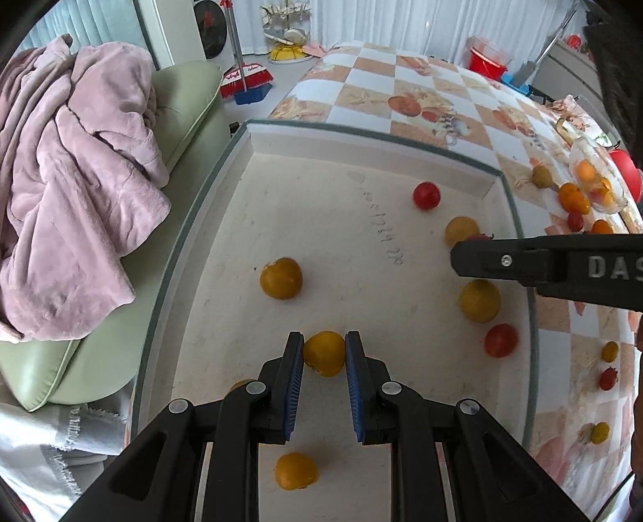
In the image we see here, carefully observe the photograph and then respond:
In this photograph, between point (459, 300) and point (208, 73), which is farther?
point (208, 73)

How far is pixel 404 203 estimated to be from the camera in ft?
0.57

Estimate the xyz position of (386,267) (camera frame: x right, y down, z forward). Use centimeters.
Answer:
(4.0, 0.4, 15.2)

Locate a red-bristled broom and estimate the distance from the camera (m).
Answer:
(248,80), 1.093 m

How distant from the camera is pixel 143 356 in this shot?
97 mm

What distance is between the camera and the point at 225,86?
109.2cm

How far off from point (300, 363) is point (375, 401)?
3.9 centimetres

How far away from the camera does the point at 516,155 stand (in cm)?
22.6

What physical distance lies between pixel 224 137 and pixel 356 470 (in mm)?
812

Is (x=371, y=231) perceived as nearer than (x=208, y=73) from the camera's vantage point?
Yes

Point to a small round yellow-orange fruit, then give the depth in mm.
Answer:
(324, 352), 110 mm

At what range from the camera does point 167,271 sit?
117 mm

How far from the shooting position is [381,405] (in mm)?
71

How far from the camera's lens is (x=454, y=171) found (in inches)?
6.79

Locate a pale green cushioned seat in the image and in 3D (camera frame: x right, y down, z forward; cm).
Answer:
(185, 102), at (-32.7, -38.7, 46.5)

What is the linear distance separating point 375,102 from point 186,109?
0.48 m

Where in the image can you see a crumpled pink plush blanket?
(74, 177)

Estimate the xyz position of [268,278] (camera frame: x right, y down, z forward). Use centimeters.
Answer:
(-2.7, 0.9, 12.7)

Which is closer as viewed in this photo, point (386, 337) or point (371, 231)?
point (386, 337)

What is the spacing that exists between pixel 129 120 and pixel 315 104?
289 millimetres

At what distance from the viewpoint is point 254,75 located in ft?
3.55
